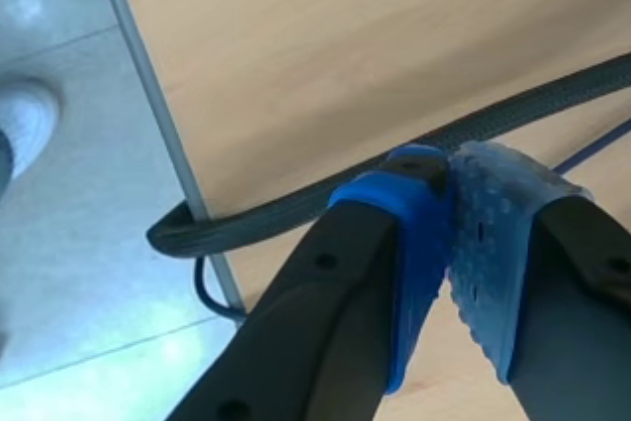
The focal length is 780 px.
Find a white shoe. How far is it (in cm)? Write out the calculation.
Pixel: (22, 106)
Endpoints: (3, 84), (43, 150)
Size in the image = sqrt((43 - 3)^2 + (150 - 84)^2) = 77 px
True size ≈ 10.2 cm
Depth = focal length * true size / size in the image = 780 * 10.2 / 77 = 103.3 cm
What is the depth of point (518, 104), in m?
0.35
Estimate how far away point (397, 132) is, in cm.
37.6
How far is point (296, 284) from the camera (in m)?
0.09
